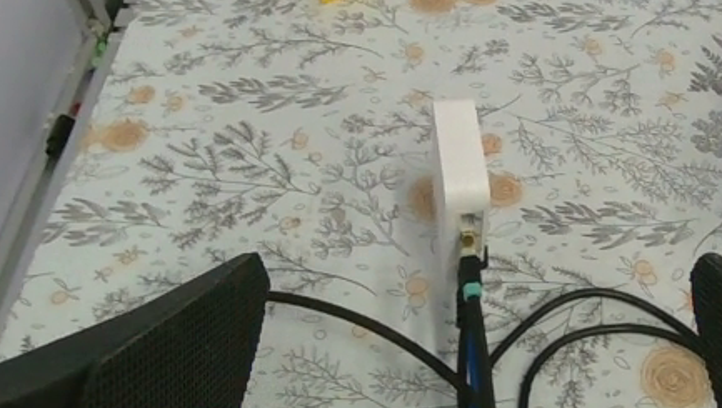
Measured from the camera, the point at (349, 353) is 411 mm away.
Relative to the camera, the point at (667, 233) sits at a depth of 431 mm.
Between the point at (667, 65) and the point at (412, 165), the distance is 216 mm.
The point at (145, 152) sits 514 mm from the camera.
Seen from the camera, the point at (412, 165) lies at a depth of 484 mm.
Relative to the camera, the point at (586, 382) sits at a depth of 383 mm.
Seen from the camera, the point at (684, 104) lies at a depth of 492 mm.
